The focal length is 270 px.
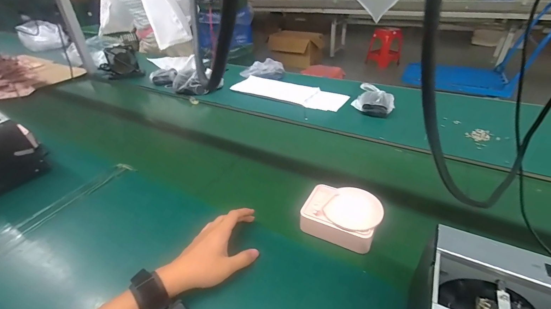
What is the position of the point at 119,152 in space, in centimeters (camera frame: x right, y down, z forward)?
(-86.1, -1.0, 150.4)

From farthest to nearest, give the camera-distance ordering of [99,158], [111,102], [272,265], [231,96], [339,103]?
1. [99,158]
2. [111,102]
3. [231,96]
4. [339,103]
5. [272,265]

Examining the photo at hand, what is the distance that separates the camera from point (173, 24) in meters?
1.388

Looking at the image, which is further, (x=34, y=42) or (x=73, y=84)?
(x=34, y=42)

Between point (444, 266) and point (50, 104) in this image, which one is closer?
point (444, 266)

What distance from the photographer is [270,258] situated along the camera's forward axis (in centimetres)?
45.4

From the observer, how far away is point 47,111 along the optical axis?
3.761 feet

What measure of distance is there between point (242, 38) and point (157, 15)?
141.3cm

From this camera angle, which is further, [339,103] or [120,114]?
[120,114]

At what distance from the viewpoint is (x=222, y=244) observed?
42.0 centimetres

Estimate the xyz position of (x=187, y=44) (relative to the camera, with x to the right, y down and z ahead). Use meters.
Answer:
(-0.493, -0.625, 1.528)

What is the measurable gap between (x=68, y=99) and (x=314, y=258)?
4.158ft

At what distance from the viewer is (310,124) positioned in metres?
0.809

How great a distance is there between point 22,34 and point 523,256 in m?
2.212

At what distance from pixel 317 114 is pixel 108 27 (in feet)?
4.704

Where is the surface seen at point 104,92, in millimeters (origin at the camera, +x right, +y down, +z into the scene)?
(-793, -289, 1260)

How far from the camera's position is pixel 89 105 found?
1.257 meters

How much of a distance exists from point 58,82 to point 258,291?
4.010 feet

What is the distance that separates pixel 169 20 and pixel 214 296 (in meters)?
1.378

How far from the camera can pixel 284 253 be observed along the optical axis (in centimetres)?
46.8

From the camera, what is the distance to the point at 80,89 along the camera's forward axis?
3.907 feet

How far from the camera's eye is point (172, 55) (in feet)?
4.882

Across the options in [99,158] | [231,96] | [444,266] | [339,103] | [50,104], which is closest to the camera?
[444,266]
